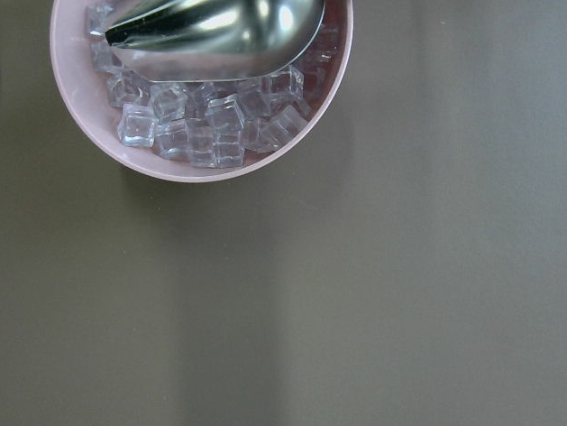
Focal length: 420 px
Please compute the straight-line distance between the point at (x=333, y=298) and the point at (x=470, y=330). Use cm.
11.4
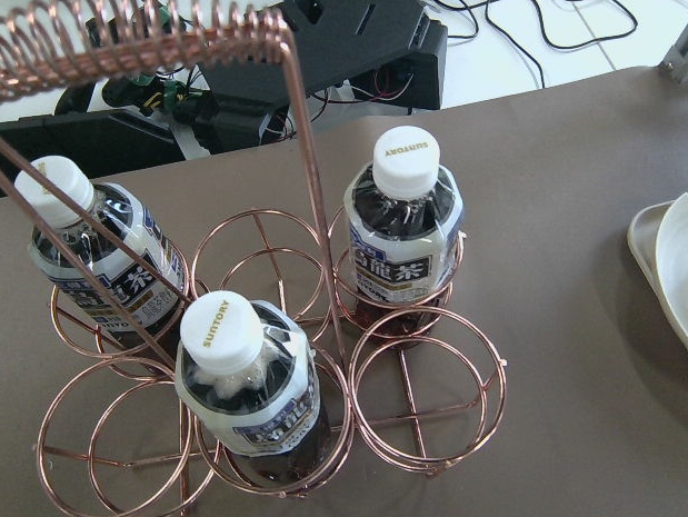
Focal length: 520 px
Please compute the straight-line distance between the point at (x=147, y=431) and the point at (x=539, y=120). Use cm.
45.0
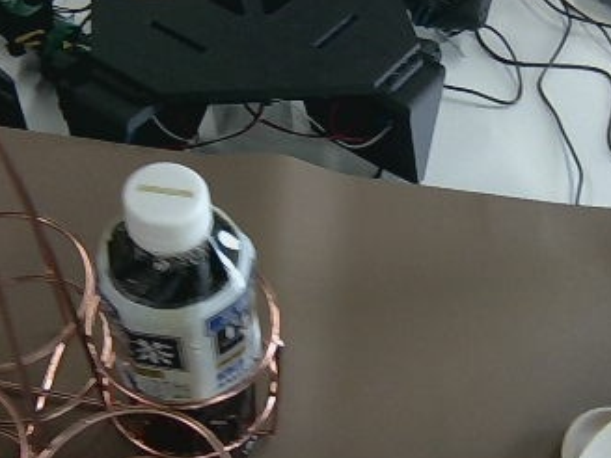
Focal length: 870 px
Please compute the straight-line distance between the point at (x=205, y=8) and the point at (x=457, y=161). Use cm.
25.4
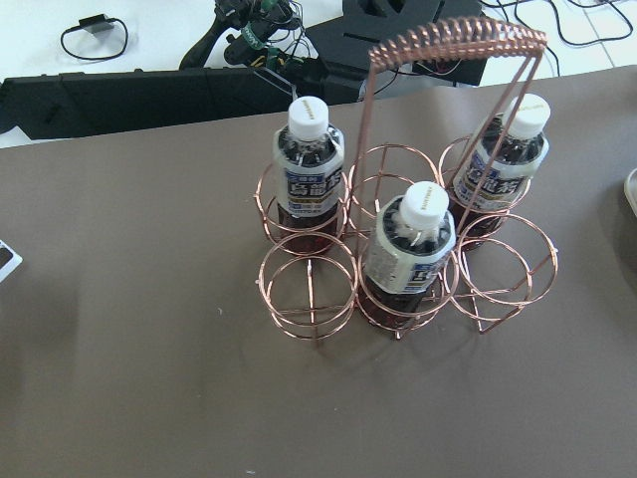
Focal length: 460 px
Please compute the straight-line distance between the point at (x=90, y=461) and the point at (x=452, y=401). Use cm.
36.1
